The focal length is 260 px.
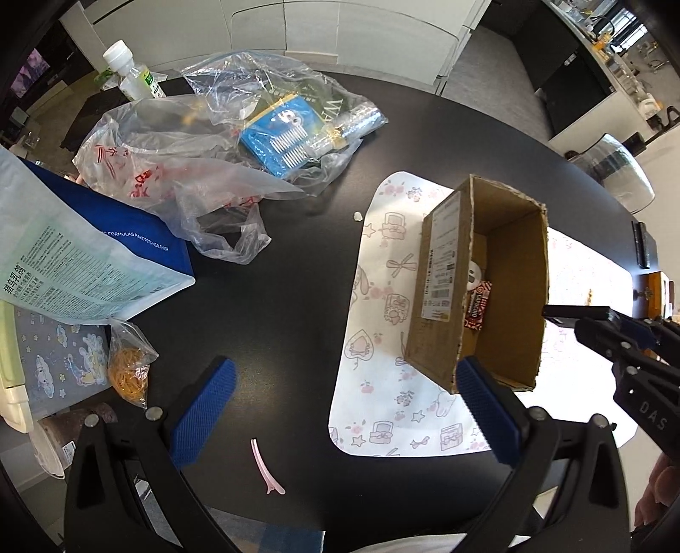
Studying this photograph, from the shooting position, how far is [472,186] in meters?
0.202

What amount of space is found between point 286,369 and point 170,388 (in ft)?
0.607

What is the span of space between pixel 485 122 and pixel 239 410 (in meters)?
0.629

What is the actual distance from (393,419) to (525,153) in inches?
20.77

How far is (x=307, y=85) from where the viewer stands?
322mm

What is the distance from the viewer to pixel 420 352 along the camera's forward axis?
0.266 metres

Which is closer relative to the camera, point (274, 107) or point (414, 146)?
point (274, 107)

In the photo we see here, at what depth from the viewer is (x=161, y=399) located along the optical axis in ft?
0.946

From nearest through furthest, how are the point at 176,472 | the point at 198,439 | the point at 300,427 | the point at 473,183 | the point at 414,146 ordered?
the point at 176,472 < the point at 198,439 < the point at 473,183 < the point at 300,427 < the point at 414,146

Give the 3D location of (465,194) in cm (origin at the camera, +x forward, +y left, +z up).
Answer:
(21.0, -10.8, 7.9)

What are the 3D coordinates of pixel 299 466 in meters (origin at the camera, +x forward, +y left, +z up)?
(0.298, 0.066, -0.261)

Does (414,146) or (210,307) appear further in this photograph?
(414,146)

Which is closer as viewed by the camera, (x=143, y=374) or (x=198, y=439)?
(x=198, y=439)

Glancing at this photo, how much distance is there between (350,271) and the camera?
0.328 m

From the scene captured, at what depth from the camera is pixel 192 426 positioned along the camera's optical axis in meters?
0.069

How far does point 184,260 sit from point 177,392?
0.190m

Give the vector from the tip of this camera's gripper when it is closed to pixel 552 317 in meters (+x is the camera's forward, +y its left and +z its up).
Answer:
(0.028, -0.164, 0.006)

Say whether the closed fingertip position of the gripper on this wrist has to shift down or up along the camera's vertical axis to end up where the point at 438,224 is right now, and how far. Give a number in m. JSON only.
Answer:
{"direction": "up", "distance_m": 0.097}

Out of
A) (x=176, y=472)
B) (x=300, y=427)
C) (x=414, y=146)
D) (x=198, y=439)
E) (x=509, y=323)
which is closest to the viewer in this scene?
(x=176, y=472)

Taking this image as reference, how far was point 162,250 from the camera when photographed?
25.3cm

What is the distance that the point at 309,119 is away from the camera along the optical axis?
1.048ft

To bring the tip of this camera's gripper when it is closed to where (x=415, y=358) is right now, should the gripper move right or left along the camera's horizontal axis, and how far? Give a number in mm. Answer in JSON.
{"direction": "right", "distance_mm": 78}

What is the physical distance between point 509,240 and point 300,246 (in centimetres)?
26.7

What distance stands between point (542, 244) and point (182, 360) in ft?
1.528

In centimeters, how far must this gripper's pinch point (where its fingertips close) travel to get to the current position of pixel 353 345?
19.4

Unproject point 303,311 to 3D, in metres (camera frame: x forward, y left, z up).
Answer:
(0.319, 0.052, -0.037)

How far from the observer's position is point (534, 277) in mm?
225
